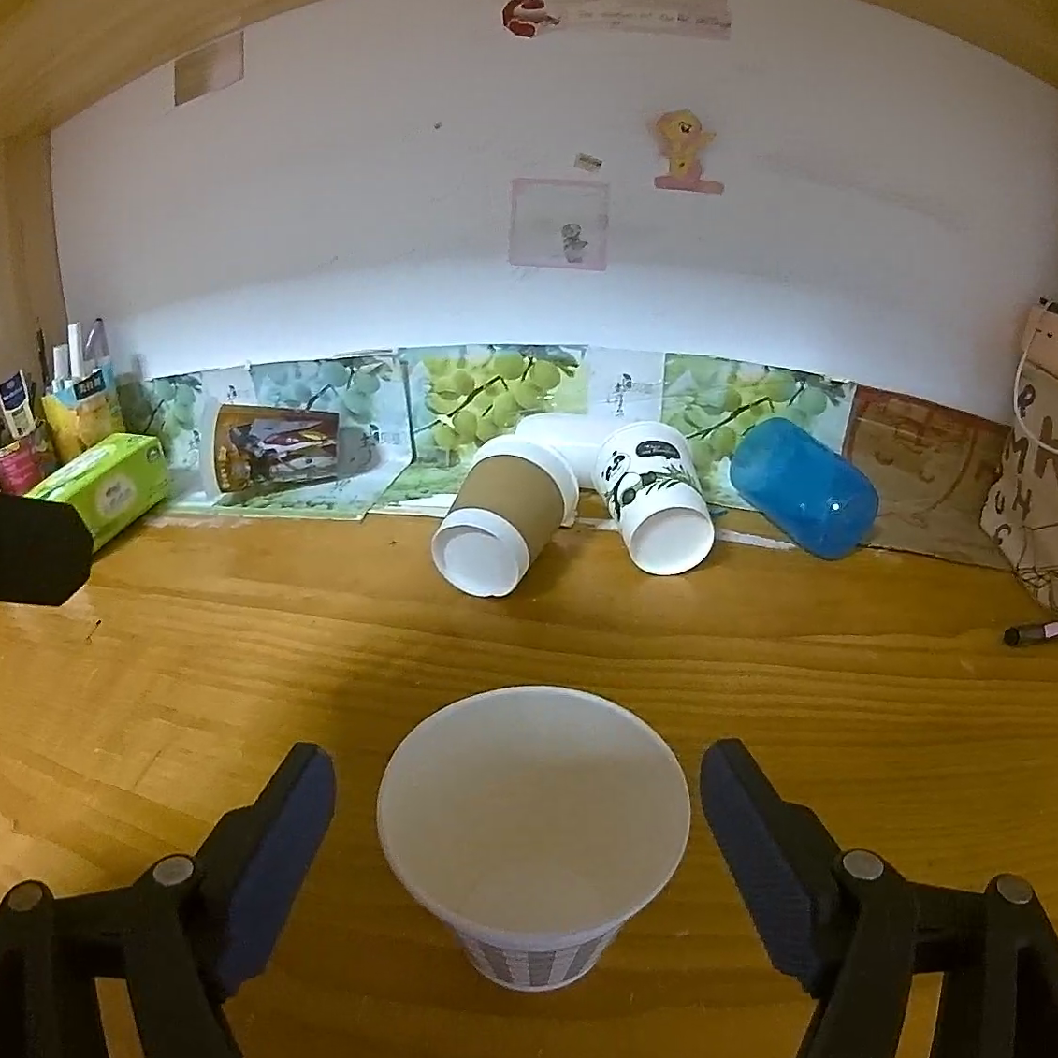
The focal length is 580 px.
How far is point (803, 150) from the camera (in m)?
0.283
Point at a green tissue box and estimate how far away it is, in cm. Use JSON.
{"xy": [118, 477], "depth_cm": 39.0}
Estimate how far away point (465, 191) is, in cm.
35.2
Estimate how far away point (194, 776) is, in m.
0.223
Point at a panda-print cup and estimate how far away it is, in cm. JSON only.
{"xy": [648, 485], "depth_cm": 32.4}
